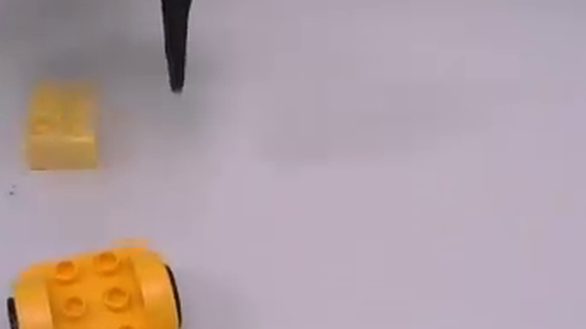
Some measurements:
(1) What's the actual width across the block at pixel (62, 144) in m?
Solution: 0.031 m
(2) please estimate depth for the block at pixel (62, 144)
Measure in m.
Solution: 0.307 m
